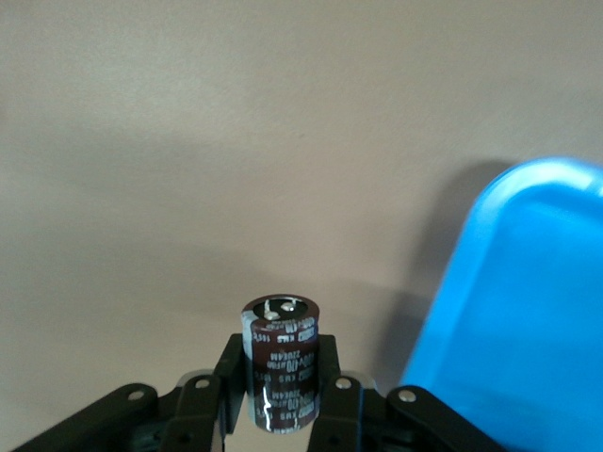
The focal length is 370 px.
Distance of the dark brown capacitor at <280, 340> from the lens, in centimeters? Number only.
13

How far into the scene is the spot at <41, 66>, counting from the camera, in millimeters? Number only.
238

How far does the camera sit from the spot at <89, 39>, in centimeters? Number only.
23

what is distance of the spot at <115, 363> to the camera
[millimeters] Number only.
268

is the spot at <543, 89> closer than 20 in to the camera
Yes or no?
Yes.

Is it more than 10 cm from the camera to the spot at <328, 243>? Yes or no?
Yes.

